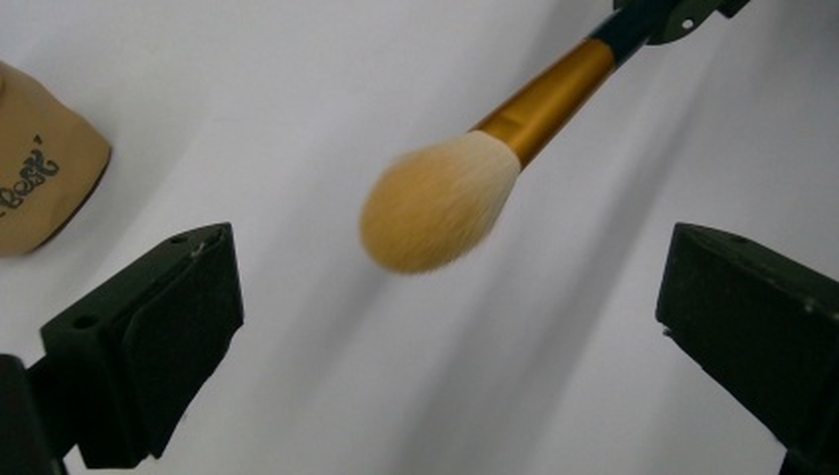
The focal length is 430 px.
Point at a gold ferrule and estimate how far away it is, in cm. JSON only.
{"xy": [535, 113], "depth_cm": 10.3}
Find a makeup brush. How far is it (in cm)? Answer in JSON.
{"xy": [438, 194], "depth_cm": 9.3}
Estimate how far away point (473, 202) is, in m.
0.095
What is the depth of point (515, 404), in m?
0.174
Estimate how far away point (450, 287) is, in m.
0.190
